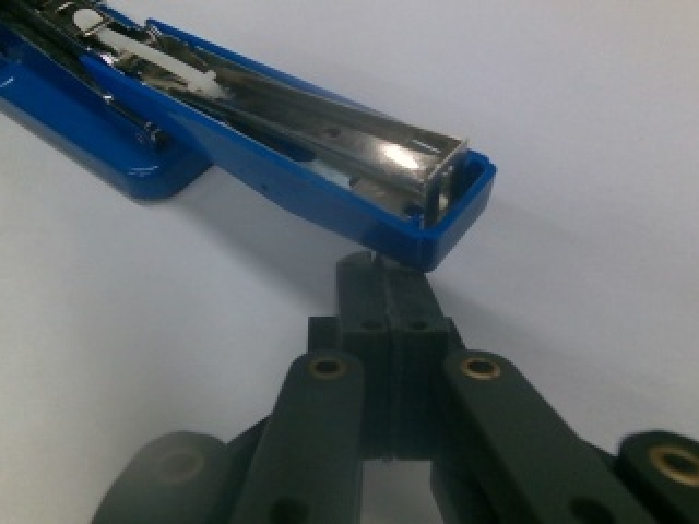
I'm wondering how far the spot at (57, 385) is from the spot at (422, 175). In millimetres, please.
Roughly 96 mm.

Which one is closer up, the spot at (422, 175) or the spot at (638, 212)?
the spot at (422, 175)

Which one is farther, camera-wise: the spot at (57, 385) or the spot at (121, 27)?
That would be the spot at (121, 27).

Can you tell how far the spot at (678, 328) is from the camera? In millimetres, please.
The camera is 119 mm from the spot at (678, 328).

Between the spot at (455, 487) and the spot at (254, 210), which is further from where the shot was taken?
The spot at (254, 210) is the more distant one.

